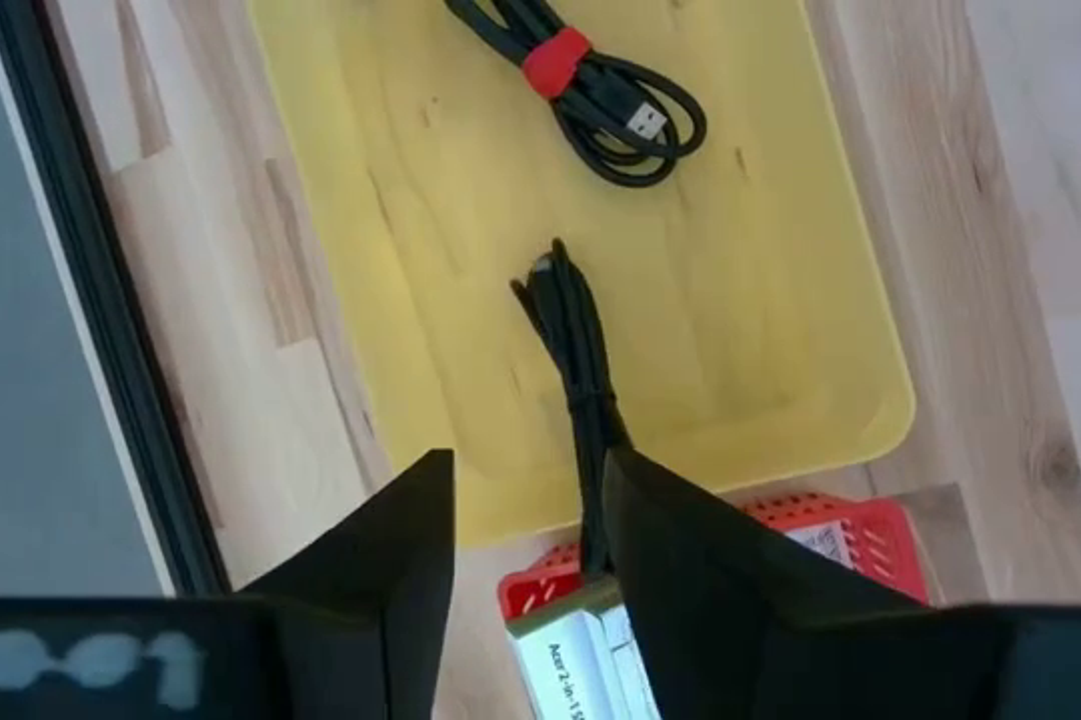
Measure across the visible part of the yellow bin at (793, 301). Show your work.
Physical span ≈ 21.7 cm
Edge pixels: (337, 293), (843, 149)
Span in pixels = √((843 − 337)² + (293 − 149)²) = 526 px
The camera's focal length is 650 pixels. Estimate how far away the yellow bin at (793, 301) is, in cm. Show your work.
Distance from the camera = focal length × physical span ÷ span in pixels = 650 × 21.7 ÷ 526 = 26.8 cm
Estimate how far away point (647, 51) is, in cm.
27.9
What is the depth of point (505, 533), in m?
0.26
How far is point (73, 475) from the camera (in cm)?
142.8
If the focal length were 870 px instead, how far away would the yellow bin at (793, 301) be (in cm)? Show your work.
Distance from the camera = focal length × physical span ÷ span in pixels = 870 × 21.7 ÷ 526 = 35.9 cm
